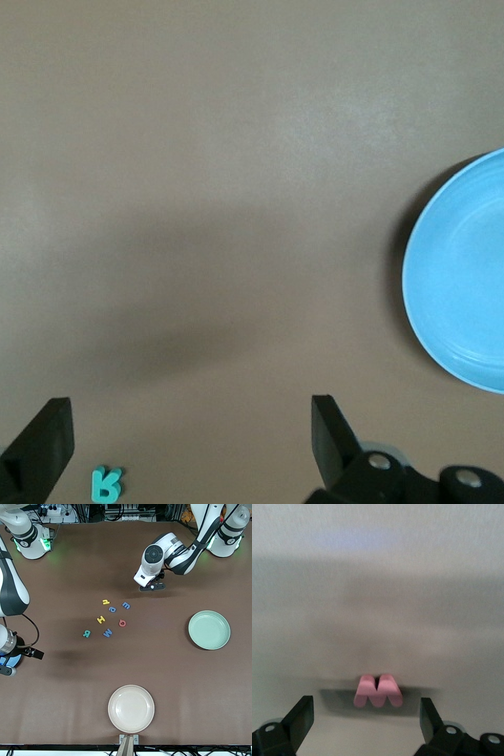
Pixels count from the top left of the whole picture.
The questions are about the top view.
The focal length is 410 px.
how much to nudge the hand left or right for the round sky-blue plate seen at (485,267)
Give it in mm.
right 227
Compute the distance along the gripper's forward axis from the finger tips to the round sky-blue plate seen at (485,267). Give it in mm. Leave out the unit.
163
